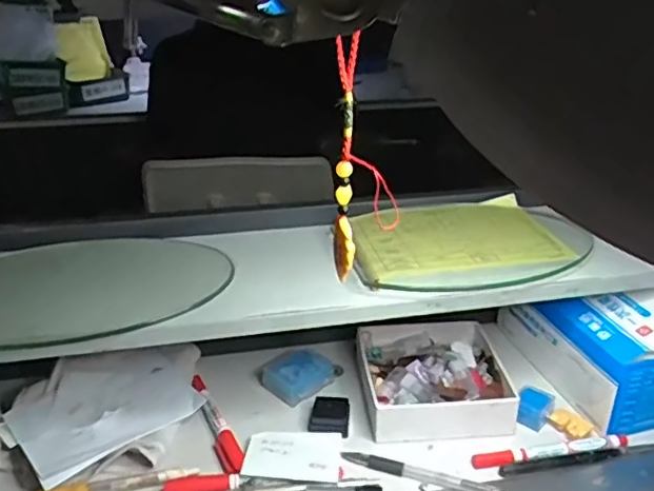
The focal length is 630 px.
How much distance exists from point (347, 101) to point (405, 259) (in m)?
0.258

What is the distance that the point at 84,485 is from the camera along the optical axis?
48.5cm

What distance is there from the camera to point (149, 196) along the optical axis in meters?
1.286

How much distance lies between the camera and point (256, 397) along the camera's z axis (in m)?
0.607

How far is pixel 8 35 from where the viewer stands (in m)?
1.601

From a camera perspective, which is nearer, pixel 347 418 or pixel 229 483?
pixel 229 483

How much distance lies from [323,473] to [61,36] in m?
1.449

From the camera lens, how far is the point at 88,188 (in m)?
1.973

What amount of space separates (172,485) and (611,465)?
0.354 metres

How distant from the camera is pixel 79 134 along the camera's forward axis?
73.71 inches

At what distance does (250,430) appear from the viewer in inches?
23.08

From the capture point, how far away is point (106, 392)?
1.895ft

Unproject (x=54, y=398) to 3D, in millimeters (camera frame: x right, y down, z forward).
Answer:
(-244, 137, 567)

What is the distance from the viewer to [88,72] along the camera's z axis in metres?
1.729

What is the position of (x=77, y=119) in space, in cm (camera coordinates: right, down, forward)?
(-60.5, -30.5, 153.8)

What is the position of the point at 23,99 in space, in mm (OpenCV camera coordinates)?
(-719, -346, 1503)

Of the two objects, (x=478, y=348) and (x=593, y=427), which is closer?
(x=593, y=427)

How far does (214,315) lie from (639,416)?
37.1 cm

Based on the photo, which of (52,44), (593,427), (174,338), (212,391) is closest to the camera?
(174,338)

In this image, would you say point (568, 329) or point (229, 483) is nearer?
point (229, 483)

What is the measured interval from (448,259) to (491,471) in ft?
0.577

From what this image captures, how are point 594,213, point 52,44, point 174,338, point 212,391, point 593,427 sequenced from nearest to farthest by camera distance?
point 594,213, point 174,338, point 593,427, point 212,391, point 52,44

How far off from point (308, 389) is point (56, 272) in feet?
0.814
